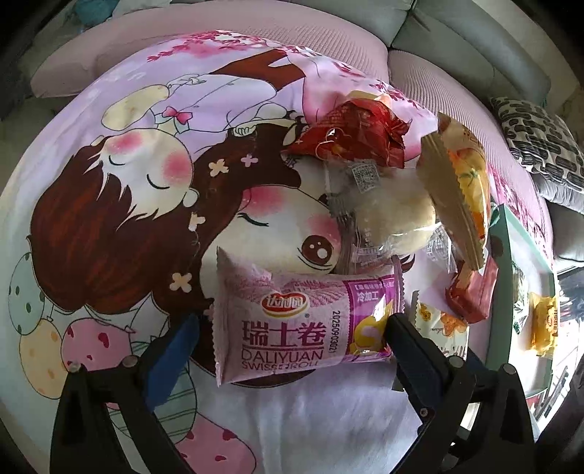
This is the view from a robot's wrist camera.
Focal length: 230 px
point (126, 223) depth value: 11.0 cm.
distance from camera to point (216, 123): 14.1 cm.
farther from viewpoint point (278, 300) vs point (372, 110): Point (372, 110).
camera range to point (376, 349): 9.8 cm.
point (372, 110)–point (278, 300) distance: 12.5 cm.
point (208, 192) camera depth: 13.1 cm.
